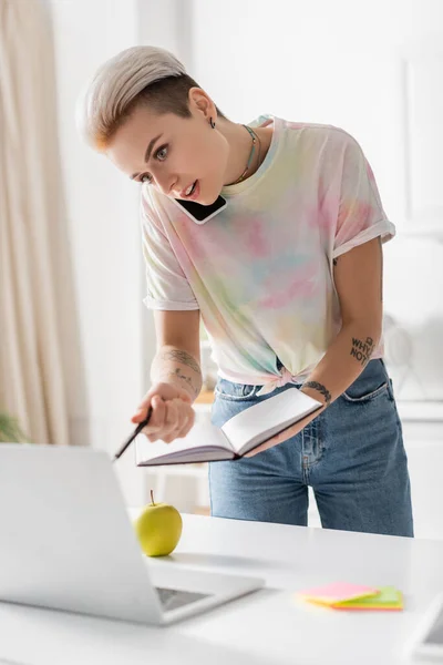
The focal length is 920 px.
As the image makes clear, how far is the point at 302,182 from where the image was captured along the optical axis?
5.30ft

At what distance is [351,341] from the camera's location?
1.56 m

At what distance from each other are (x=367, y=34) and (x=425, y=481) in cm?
164

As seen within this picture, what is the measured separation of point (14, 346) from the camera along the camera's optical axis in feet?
11.5

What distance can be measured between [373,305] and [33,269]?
2.32 meters

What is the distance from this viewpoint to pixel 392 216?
329 centimetres

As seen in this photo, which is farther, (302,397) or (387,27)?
(387,27)

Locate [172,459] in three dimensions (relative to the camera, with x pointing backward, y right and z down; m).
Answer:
(-1.26, -0.07, 0.17)

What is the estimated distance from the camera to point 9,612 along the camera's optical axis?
43.4 inches

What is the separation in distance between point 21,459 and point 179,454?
288 mm

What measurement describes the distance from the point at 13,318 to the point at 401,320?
147 cm

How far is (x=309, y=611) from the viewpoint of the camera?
40.8 inches

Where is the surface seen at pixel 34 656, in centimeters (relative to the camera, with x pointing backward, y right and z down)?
(-93, -19, 33)

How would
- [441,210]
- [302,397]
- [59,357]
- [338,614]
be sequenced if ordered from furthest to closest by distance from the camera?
[59,357]
[441,210]
[302,397]
[338,614]

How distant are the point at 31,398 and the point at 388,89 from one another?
5.87ft

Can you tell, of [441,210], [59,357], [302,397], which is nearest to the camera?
[302,397]

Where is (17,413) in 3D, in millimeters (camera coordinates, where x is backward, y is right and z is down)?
(-3498, -779, 310)

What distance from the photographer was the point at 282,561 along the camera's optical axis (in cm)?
126

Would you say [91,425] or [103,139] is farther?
[91,425]

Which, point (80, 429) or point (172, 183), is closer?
point (172, 183)

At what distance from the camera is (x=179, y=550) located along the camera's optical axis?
1352 mm

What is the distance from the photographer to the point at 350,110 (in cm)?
343

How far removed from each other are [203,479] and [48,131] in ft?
5.15
